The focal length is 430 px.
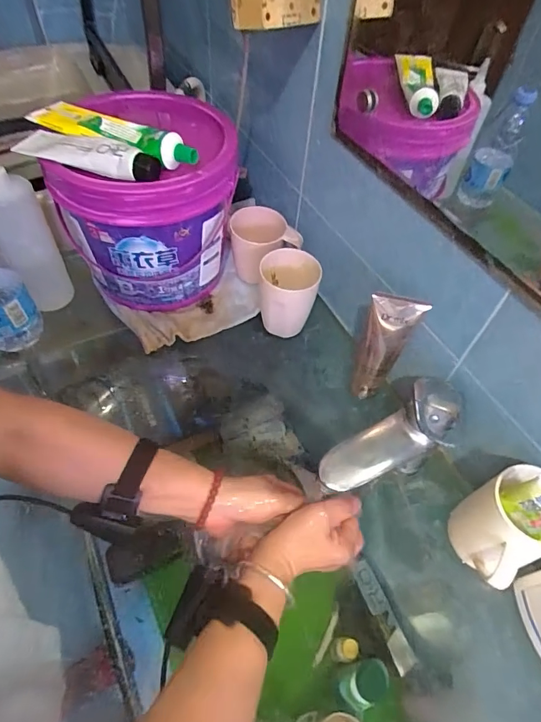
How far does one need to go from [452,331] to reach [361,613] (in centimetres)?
53.5

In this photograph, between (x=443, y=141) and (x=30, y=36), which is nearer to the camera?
(x=443, y=141)

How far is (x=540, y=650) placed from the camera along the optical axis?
0.40m

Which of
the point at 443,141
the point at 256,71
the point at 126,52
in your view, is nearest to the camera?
the point at 443,141

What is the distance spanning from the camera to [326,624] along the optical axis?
0.74 meters

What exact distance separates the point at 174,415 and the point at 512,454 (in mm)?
509

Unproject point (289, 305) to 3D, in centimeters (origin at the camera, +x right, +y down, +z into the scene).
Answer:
(2.4, -6.9, 54.6)

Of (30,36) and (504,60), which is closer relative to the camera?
(30,36)

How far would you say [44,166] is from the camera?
0.48m

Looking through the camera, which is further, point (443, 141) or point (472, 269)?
point (443, 141)

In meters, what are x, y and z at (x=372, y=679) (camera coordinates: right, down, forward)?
(0.141, 0.438, 0.598)

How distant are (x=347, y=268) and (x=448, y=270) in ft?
0.58

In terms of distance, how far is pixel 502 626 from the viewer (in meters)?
0.42

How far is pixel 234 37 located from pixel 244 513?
88.4cm

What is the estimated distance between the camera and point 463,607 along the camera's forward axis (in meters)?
0.44

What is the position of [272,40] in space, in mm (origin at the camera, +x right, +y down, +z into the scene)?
(3, -476, 646)

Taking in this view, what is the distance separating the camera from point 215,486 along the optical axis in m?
0.44

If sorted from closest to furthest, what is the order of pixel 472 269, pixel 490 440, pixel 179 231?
pixel 472 269, pixel 490 440, pixel 179 231

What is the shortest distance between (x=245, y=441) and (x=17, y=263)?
49.1 centimetres

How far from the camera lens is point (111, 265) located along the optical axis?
0.55m

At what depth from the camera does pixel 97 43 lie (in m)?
0.92

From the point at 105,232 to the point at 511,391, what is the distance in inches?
18.22

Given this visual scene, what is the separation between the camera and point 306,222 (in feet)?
2.11
